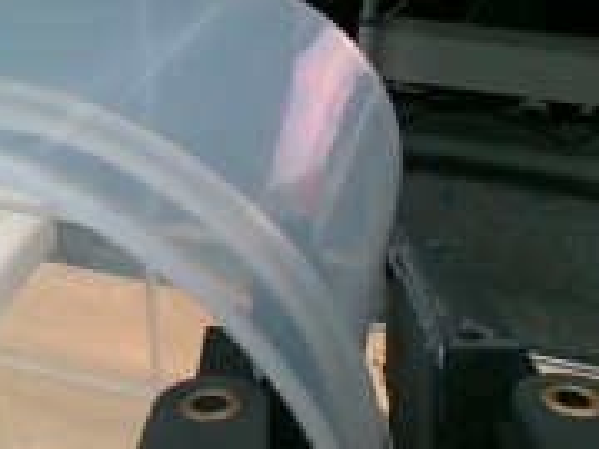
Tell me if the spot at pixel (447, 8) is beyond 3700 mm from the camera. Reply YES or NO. NO
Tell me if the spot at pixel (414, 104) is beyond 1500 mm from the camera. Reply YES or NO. YES
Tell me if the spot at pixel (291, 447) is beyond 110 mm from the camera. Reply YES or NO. NO
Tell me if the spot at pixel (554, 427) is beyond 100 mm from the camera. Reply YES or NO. NO
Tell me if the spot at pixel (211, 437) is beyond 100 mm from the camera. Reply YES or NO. NO
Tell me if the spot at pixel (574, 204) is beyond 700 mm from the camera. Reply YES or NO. YES
